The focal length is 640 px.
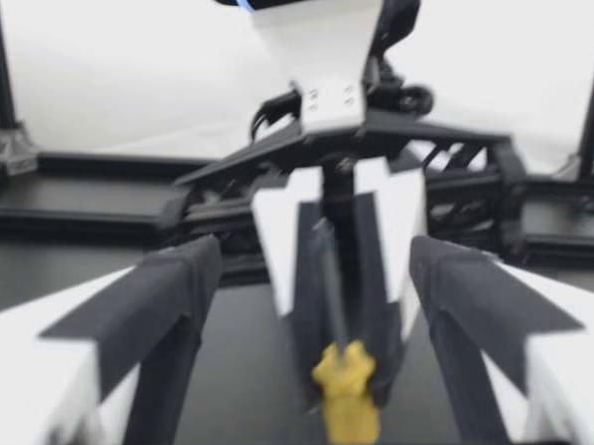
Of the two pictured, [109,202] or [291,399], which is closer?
[291,399]

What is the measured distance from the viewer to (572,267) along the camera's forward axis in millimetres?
622

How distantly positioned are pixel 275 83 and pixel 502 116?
307mm

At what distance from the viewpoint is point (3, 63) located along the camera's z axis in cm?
77.8

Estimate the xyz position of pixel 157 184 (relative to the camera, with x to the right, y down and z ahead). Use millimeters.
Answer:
(-171, -47, 788)

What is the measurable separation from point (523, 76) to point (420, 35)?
13.9 cm

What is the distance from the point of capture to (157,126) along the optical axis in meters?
0.883

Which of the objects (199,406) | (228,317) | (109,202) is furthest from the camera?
(109,202)

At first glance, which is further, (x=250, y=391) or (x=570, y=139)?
(x=570, y=139)

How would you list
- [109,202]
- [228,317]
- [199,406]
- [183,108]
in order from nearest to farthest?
1. [199,406]
2. [228,317]
3. [109,202]
4. [183,108]

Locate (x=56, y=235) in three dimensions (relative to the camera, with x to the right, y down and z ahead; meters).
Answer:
(-0.248, 0.014, 0.667)

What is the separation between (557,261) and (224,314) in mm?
337

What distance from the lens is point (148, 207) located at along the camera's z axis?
0.731m

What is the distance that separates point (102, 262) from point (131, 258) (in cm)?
2.7

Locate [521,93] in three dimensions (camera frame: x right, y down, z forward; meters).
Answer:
(0.286, -0.165, 0.799)

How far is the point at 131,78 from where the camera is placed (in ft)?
2.779

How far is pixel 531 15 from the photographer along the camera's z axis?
753mm

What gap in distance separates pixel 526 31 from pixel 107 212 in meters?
0.535

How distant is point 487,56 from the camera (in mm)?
791

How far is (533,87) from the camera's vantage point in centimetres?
79.1

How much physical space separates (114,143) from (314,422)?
1.881 ft

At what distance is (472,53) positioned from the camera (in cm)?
79.4

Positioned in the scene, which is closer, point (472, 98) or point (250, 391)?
point (250, 391)
